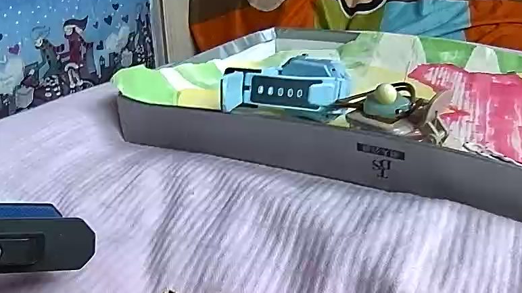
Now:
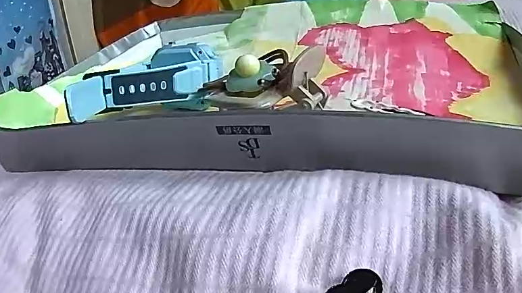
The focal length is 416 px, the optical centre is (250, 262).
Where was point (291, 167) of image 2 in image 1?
[412, 192]
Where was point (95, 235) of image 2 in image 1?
[230, 214]
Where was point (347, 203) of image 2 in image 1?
[462, 232]
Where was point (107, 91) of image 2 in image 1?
[246, 87]
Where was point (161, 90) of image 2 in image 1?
[296, 98]
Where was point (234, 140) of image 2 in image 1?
[369, 158]
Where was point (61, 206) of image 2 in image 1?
[192, 182]
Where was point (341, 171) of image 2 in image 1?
[457, 203]
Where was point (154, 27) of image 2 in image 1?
[271, 33]
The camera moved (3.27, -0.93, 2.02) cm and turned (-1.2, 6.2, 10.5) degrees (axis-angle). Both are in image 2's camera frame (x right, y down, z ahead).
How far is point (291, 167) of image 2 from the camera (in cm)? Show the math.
Same point in image 1: (412, 192)
Lens distortion: too large to triangulate
Estimated depth ≈ 17.2 cm
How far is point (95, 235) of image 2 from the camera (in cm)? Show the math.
Same point in image 1: (230, 214)
Lens distortion: too large to triangulate
Estimated depth ≈ 16.9 cm
